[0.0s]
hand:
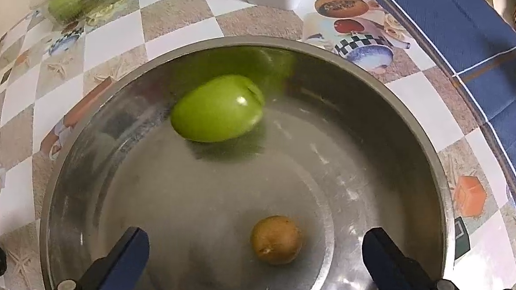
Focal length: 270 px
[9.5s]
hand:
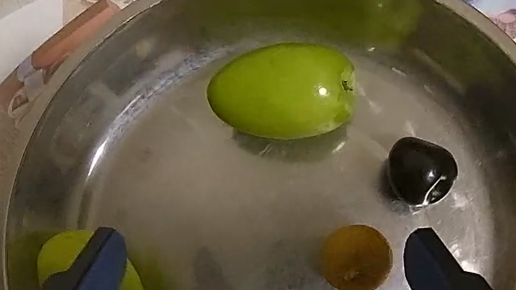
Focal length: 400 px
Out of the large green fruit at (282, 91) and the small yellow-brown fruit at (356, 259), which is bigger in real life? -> large green fruit
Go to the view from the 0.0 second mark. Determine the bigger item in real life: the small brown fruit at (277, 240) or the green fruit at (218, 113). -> green fruit
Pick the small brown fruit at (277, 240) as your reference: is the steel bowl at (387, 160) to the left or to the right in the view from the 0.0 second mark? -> right
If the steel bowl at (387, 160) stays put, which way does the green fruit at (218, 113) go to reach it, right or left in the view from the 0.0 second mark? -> right
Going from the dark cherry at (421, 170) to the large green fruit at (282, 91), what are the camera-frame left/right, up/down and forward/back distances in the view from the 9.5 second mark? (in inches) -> left by 1.9; up by 1.1; forward by 0.3
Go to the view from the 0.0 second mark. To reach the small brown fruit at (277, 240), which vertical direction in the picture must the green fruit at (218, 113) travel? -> down
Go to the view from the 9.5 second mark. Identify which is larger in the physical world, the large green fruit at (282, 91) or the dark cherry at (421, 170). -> large green fruit
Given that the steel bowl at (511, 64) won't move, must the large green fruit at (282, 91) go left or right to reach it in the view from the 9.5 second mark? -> right
